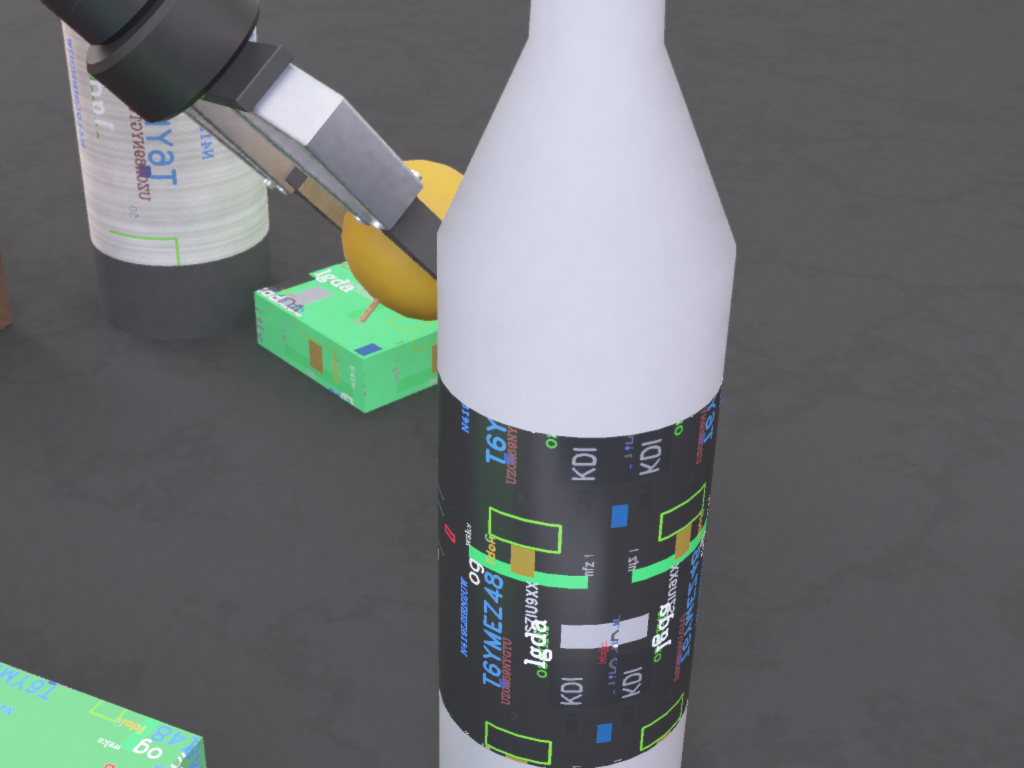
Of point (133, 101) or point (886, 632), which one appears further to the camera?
point (886, 632)

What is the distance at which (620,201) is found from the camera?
0.330 meters

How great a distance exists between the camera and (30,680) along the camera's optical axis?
1.217 ft

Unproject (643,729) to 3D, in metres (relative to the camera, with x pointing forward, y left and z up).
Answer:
(0.405, -0.037, -0.098)

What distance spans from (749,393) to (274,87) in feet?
0.999

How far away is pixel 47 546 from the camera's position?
55.6cm

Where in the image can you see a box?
(344, 344)

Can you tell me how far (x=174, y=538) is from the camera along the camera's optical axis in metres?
0.563

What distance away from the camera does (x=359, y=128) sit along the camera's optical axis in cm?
45.4

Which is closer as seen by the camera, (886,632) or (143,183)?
(886,632)

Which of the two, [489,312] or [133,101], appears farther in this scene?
[133,101]

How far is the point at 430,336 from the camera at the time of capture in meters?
0.657

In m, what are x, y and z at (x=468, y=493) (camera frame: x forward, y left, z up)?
(0.374, 0.011, -0.029)

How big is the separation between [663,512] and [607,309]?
2.53 inches

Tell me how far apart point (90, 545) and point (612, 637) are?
259 mm

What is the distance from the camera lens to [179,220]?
67.6cm

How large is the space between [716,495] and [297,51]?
2.172 feet

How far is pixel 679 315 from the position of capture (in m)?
0.340
